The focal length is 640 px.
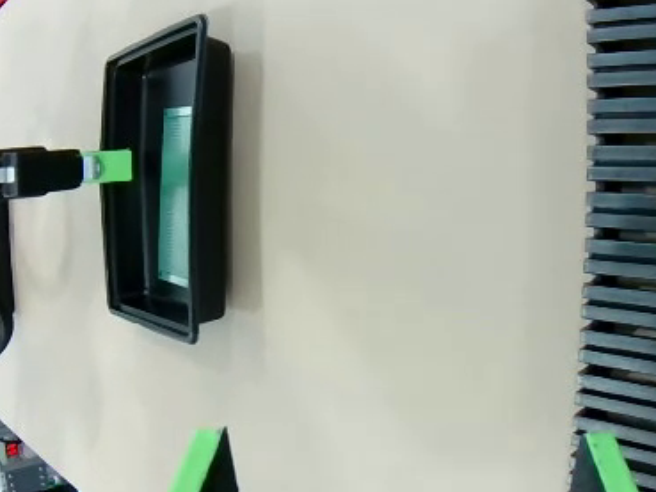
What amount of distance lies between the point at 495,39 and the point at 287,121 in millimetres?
131

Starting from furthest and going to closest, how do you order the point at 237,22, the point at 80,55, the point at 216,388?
1. the point at 80,55
2. the point at 216,388
3. the point at 237,22

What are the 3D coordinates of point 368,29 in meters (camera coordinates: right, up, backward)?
(0.018, 0.104, -0.294)

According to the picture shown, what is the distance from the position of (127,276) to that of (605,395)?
0.34 m

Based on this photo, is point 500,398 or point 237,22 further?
point 237,22

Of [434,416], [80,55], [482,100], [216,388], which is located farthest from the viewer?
[80,55]

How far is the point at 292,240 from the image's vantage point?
0.34 m

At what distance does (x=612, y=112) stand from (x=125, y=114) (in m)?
0.34

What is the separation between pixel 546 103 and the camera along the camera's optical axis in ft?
0.76

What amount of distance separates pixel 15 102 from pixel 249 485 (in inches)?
22.10

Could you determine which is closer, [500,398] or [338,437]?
[500,398]

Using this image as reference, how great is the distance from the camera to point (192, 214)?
358 mm

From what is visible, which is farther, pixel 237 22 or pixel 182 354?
pixel 182 354

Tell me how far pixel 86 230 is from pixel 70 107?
0.12 metres

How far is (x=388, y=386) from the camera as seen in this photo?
29.9cm

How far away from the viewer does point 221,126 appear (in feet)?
1.22

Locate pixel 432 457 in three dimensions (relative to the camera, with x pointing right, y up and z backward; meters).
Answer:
(0.048, -0.099, -0.282)

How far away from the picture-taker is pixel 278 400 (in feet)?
1.19

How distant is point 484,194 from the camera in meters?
0.26

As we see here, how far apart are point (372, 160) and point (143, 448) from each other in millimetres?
337

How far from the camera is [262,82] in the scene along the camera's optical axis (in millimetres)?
354

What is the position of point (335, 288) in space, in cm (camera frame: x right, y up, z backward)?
(0.3, -2.2, -32.1)

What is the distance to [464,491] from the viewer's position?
0.27m
